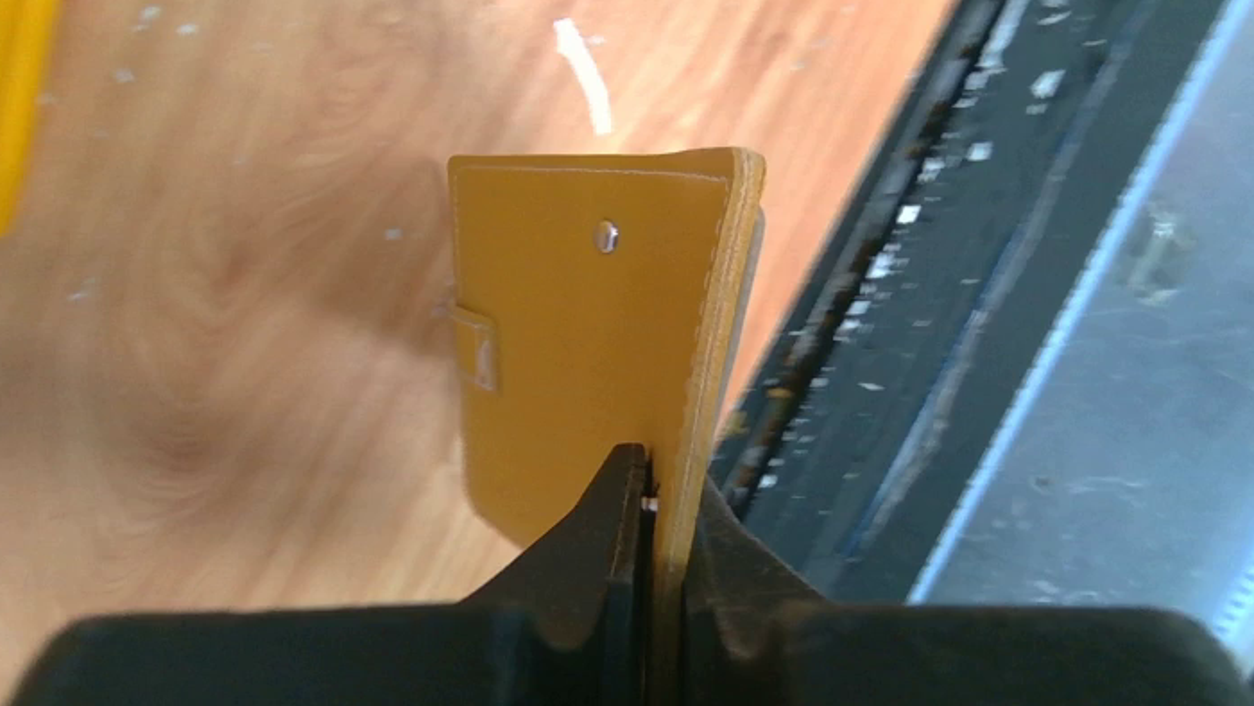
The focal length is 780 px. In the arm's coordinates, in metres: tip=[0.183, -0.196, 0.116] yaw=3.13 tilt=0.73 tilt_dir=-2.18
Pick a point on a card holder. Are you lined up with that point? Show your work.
Card holder: pixel (584, 332)
Where the gripper would land if lowered straight down: (511, 343)
Gap right in the picture ≈ -0.010 m, ignoring height (the point only appears right of the landing spot because of the viewpoint)
Gap up in the picture ≈ 0.026 m
Picture right, in the arm's axes = (cos(yaw), sin(yaw)) = (cos(3.13), sin(3.13)) = (-1.000, 0.012)
Picture up, in the arm's axes = (-sin(yaw), cos(yaw)) = (-0.012, -1.000)
Move = gap right × picture right + gap up × picture up = -0.010 × (-1.000, 0.012) + 0.026 × (-0.012, -1.000) = (0.010, -0.026) m
Goal = tip + move = (0.183, -0.196) + (0.010, -0.026) = (0.193, -0.222) m
Distance to move = √(0.010² + (-0.026)²) = 0.028 m
Lined up (within 0.02 m)? 0.028 ≥ 0.02, so no
